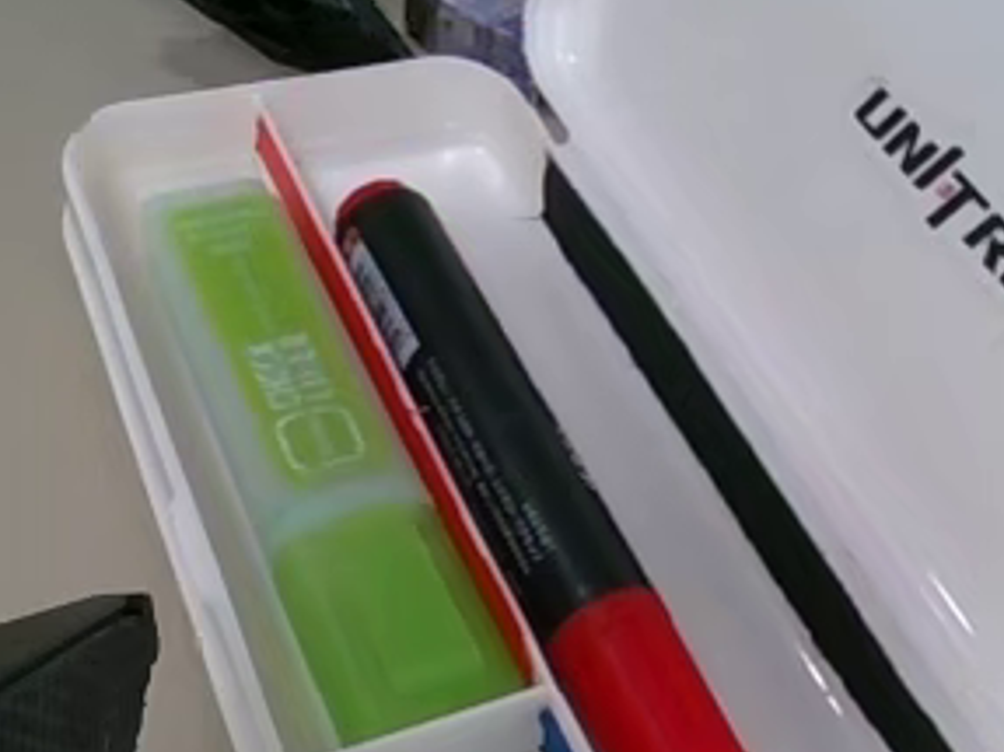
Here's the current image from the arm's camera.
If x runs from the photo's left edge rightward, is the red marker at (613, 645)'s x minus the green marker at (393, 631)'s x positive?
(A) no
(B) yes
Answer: B
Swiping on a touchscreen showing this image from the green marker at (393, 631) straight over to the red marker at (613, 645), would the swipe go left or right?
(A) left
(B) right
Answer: B
